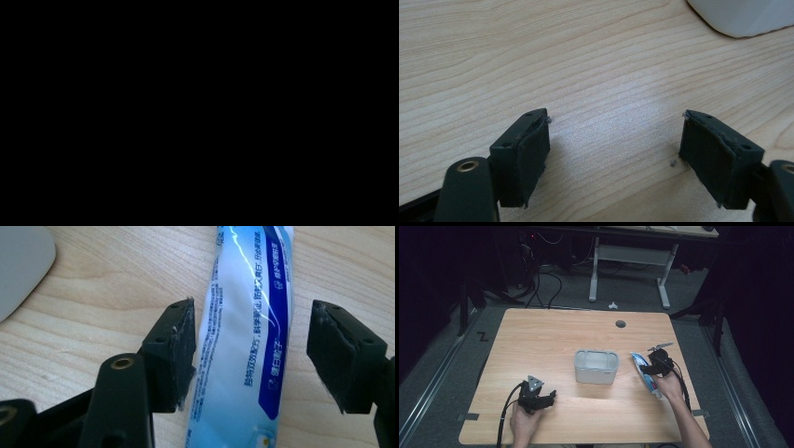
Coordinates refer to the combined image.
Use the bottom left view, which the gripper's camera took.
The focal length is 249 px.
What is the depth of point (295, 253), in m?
0.16
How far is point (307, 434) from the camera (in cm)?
13.3
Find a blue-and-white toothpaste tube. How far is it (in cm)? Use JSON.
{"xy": [248, 333], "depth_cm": 11.5}
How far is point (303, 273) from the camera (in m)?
0.16
